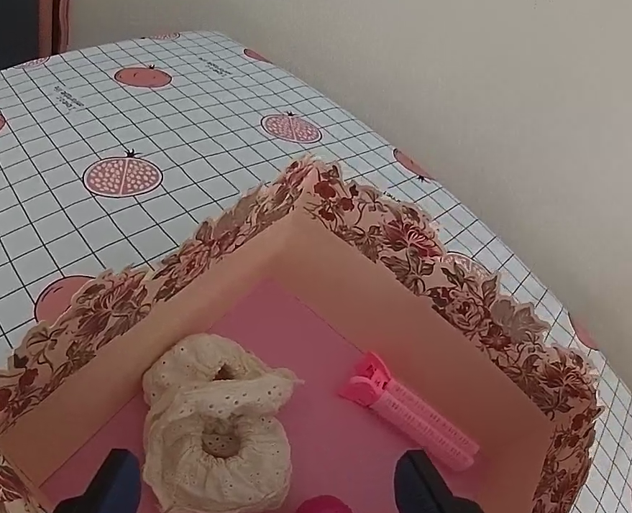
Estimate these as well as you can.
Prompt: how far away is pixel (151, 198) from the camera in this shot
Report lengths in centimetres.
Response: Approximately 35.8 cm.

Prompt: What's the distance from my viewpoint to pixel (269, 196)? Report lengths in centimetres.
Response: Approximately 23.6 cm.

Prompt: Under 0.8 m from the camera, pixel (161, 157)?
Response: Yep.

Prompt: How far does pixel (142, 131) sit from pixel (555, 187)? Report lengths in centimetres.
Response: Approximately 48.0 cm.

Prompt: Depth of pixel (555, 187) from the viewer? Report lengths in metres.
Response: Approximately 0.494 m.

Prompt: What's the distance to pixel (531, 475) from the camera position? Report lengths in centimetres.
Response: Approximately 22.2 cm.

